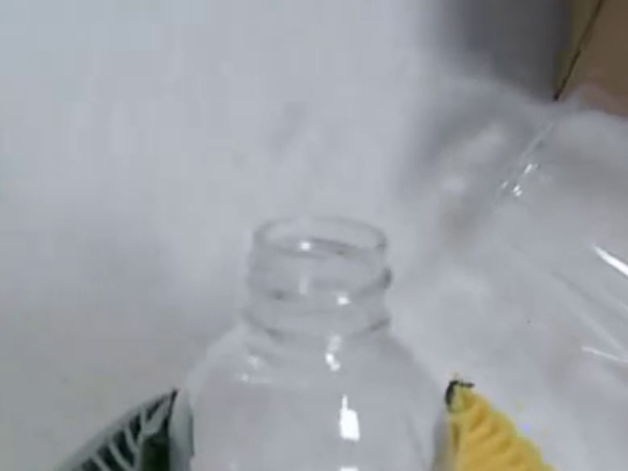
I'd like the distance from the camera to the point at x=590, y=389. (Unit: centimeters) 18.6
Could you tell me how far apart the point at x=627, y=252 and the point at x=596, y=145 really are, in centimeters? 3.0
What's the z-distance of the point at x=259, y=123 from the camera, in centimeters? 22.0
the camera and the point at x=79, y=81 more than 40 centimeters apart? no
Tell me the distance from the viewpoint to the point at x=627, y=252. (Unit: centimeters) 19.5
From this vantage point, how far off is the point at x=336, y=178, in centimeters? 21.1
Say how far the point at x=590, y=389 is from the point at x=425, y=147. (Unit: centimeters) 7.8
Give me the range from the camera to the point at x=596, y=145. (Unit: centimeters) 20.4
